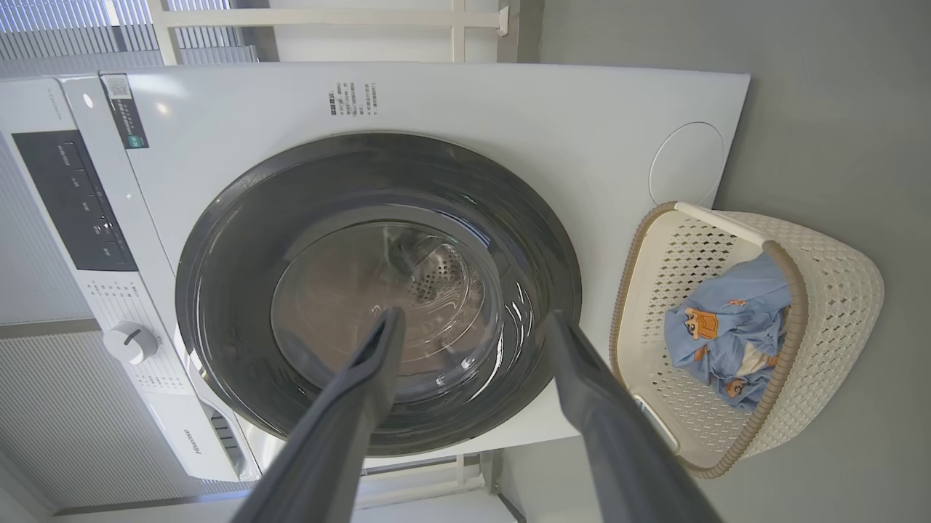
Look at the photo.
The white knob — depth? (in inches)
about 16 in

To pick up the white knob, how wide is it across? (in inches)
about 2 in

